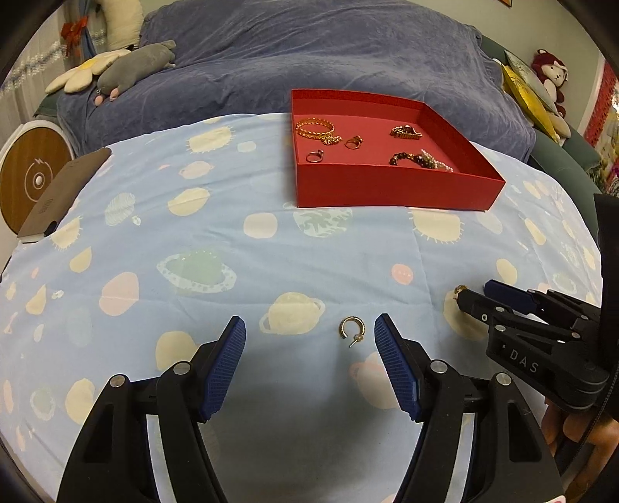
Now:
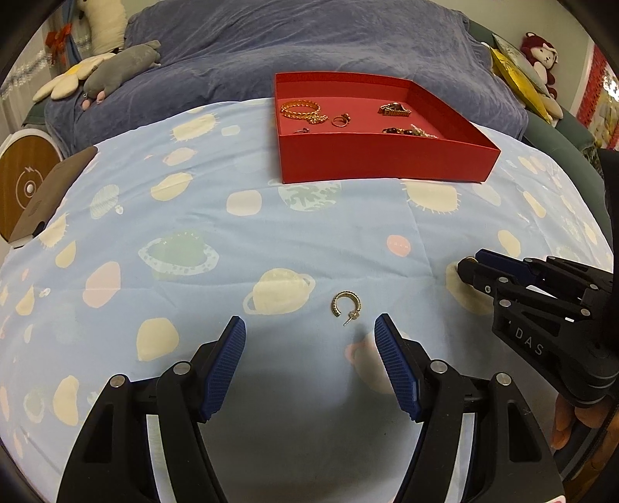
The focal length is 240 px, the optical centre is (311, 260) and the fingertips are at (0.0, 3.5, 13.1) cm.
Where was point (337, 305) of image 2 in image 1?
[344, 328]
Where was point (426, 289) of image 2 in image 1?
[424, 316]
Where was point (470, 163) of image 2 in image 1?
[475, 193]
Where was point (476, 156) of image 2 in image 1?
[482, 186]
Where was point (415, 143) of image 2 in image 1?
[424, 175]
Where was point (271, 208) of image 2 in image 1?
[286, 232]
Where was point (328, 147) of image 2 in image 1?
[343, 178]
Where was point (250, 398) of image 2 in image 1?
[260, 407]
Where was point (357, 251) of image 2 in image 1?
[364, 278]
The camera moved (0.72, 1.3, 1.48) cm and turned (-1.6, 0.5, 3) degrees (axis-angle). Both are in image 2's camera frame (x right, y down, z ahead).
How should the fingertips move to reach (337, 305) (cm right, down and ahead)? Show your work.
Match in image 1: (344, 328)
Lens distortion: too large to triangulate
Depth by eye ≈ 14.5 cm
Right of the camera = (x - centre x) * depth / focal length = (337 - 311) * 14.5 / 240 = 1.6 cm
Down from the camera = (y - centre y) * depth / focal length = (305 - 260) * 14.5 / 240 = 2.7 cm
Offset = (right, down, depth) - fingertips = (1.6, 2.7, 14.5) - (0.0, 3.5, 13.1) = (1.6, -0.8, 1.4) cm
Between the fingers? no
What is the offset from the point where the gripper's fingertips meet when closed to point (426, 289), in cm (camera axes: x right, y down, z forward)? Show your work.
Match in image 1: (424, 316)
Lens distortion: too large to triangulate
Depth by eye ≈ 15.2 cm
Right of the camera ≈ 8.0 cm
Down from the camera ≈ 2.1 cm
Offset = (right, down, depth) - fingertips = (8.0, 2.1, 15.2) - (0.0, 3.5, 13.1) = (8.0, -1.4, 2.1) cm
Between the fingers? no
